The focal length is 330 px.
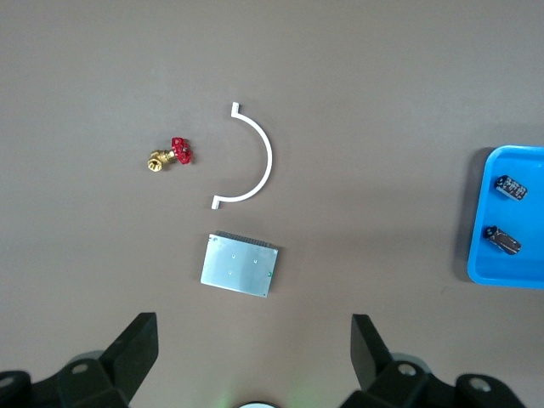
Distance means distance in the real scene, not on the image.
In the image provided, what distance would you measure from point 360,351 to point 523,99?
672 millimetres

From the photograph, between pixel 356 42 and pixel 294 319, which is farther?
pixel 294 319

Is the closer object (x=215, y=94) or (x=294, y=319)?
(x=215, y=94)

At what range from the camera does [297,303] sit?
0.670 metres

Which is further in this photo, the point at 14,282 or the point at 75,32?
the point at 14,282

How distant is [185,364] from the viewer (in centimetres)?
69.8

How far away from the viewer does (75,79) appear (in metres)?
0.602

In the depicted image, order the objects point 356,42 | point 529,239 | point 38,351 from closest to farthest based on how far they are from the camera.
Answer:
point 356,42 < point 529,239 < point 38,351

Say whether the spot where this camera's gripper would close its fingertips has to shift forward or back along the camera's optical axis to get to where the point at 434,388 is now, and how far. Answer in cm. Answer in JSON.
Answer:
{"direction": "back", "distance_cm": 6.3}

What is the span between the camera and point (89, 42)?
0.590 meters

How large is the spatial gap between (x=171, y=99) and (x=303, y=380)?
2.063 feet

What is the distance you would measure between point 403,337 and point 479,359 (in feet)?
0.558

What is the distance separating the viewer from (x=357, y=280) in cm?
66.0

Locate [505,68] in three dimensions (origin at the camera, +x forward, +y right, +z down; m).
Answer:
(0.586, 0.414, -0.250)

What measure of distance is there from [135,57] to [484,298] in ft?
2.691

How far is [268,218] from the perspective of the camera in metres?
0.641

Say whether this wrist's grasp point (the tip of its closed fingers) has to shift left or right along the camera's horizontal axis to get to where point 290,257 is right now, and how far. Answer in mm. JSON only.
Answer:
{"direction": "right", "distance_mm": 41}

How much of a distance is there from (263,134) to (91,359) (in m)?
0.516

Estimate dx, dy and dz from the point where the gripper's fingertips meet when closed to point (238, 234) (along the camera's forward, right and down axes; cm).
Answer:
(48.3, -6.1, -1.0)

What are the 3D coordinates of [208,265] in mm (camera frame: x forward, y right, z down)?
(620, -124, 109)

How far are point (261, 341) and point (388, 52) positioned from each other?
611 millimetres

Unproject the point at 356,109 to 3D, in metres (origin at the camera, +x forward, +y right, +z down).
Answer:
(0.603, 0.150, -0.180)

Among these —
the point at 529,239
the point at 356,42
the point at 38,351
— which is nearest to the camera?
the point at 356,42

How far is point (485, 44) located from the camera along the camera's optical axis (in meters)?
0.579

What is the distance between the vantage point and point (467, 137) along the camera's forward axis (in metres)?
0.608

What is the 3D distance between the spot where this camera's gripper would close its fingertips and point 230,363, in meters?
0.601

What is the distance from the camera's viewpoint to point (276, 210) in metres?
0.638
